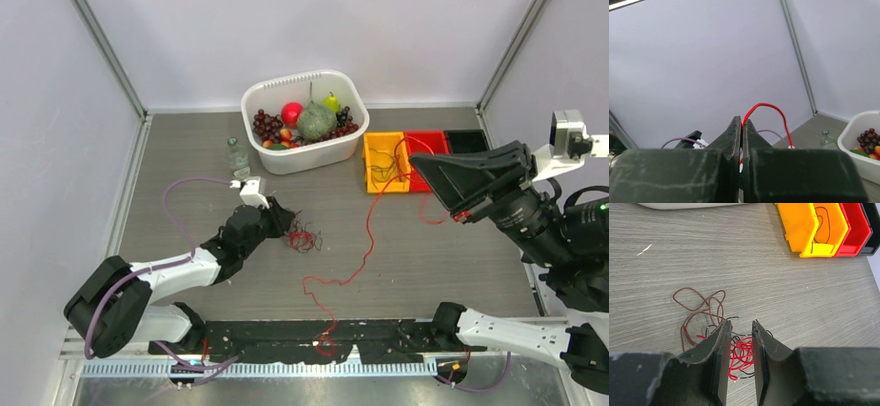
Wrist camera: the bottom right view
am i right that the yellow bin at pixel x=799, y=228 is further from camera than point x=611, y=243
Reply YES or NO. YES
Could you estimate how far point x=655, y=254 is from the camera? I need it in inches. approximately 8.5 inches
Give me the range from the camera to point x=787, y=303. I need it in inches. approximately 12.6 inches
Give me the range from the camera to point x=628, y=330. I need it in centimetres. approximately 18.2 centimetres
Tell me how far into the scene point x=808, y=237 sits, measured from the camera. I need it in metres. approximately 0.315 metres
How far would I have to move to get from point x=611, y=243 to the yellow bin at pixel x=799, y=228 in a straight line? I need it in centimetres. approximately 30.9 centimetres
